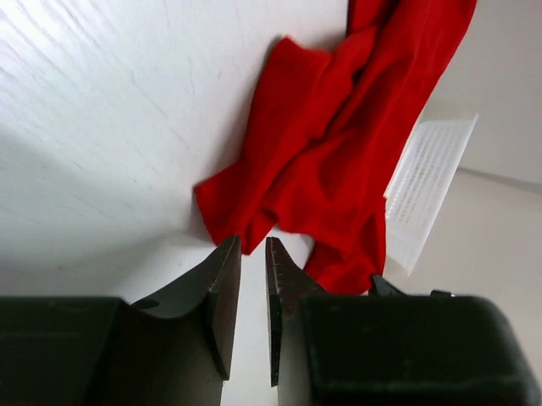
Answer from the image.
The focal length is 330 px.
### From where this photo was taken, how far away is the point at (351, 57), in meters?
0.224 meters

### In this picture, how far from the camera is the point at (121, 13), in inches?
3.8 inches

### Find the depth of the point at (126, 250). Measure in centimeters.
13.4 centimeters

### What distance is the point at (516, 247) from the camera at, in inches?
31.9 inches

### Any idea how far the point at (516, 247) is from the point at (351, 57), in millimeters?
837 millimeters

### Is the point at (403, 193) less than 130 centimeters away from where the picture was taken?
Yes

